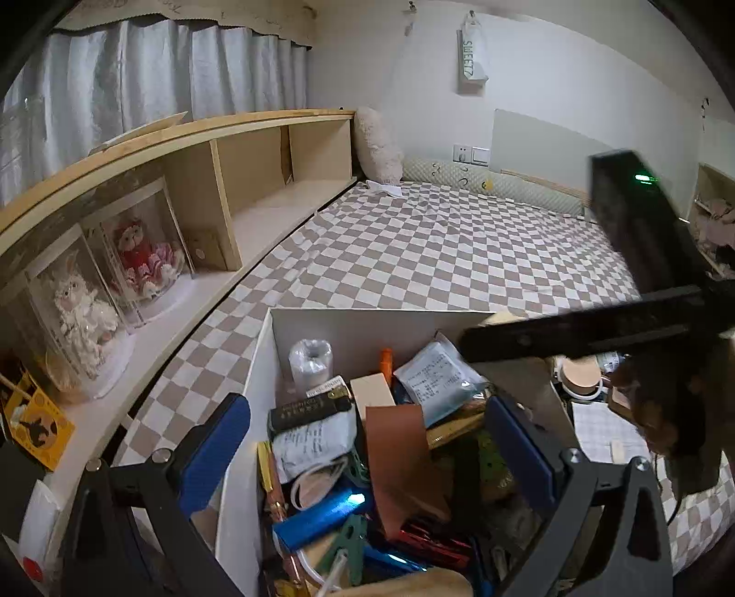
How far back from the lens is the spot at pixel (x=188, y=325)?
around 37.9 cm
I'm trying to tell which is farther from the camera, the spot at pixel (x=340, y=397) or the spot at pixel (x=418, y=188).
the spot at pixel (x=418, y=188)
Compared with the spot at pixel (x=201, y=123), is the spot at pixel (x=378, y=133) farther from the camera? Answer yes or no.
yes
